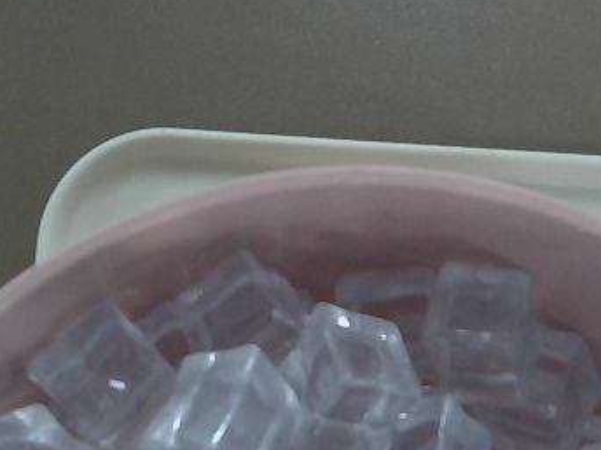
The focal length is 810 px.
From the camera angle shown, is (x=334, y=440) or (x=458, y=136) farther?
(x=458, y=136)

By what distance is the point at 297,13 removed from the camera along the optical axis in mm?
248

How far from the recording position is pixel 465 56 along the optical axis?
9.78 inches

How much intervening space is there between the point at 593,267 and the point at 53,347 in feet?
0.351

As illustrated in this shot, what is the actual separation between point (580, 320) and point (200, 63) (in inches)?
5.29

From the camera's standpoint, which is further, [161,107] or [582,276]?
[161,107]

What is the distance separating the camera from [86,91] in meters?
0.244

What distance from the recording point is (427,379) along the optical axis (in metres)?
0.174

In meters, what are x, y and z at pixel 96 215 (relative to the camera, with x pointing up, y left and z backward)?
(0.003, 0.060, -0.236)

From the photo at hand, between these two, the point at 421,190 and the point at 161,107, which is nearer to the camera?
the point at 421,190

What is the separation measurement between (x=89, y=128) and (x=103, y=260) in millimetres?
106

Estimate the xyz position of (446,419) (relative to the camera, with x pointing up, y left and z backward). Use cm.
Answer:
(-4.1, -3.1, -17.2)

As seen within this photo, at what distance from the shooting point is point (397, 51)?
24.8 centimetres

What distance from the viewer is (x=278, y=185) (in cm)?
14.8

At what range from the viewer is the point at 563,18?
0.822ft

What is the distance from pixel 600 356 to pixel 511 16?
0.377 feet

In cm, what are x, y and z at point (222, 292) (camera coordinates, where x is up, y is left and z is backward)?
(-1.4, 1.7, -17.3)

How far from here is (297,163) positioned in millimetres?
239

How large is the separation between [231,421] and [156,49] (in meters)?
0.134

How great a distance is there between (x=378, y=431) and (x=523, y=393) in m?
0.032

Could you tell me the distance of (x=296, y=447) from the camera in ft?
0.532
